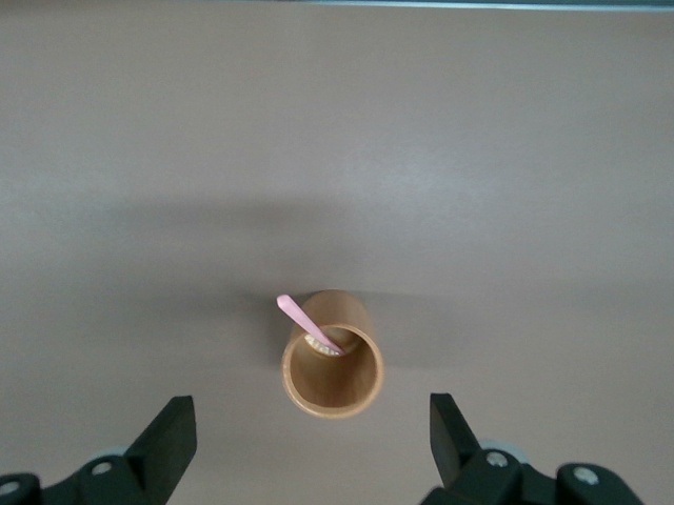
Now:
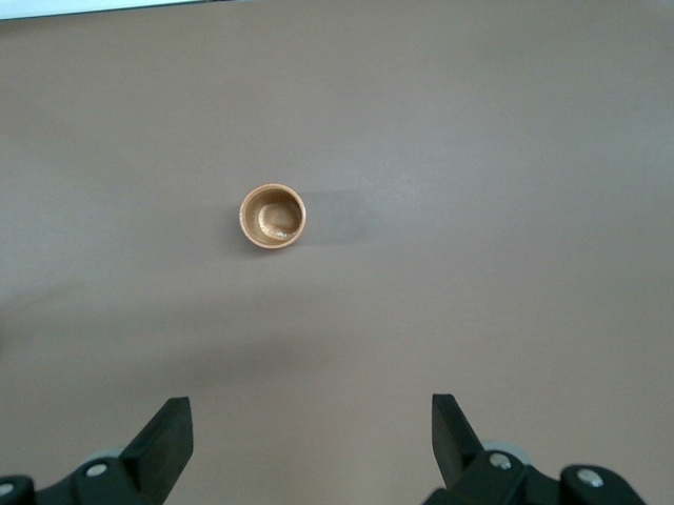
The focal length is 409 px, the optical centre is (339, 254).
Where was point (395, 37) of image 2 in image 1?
[536, 88]
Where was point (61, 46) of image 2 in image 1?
[50, 40]
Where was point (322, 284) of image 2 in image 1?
[374, 417]
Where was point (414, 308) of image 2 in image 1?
hidden
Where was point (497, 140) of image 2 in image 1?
[653, 256]
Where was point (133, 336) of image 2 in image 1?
[113, 447]
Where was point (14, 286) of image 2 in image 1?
out of view
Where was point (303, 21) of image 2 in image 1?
[406, 47]
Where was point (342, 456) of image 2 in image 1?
out of view
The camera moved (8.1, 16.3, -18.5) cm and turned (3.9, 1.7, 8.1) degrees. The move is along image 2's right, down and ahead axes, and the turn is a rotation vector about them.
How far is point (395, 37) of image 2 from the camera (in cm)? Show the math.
In image 1: (536, 88)
Lens distortion: small
With the camera's turn undone = (536, 88) rotated by (-3.9, -1.7, -8.1) degrees = (494, 97)
Shift in x = 494 - 395 = 99 px
Pixels from centre = 494 - 339 = 155 px
Depth = (focal length * move right - pixels from centre * move ahead) / shift = (409 * 8.1 - 155 * (-18.5)) / 99 = (3312.9 - (-2867.5)) / 99 = 6180.4 / 99 = 62.4 cm
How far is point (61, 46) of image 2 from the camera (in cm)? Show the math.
In image 1: (50, 40)
Lens distortion: small
With the camera's turn undone = (50, 40) rotated by (-3.9, -1.7, -8.1) degrees = (15, 113)
Shift in y = 113 - 46 = 67 px
Pixels from centre = 113 - 254 = -141 px
Depth = (focal length * move down - pixels from centre * move ahead) / shift = (409 * 16.3 - (-141) * (-18.5)) / 67 = (6666.7 - 2608.5) / 67 = 4058.2 / 67 = 60.6 cm
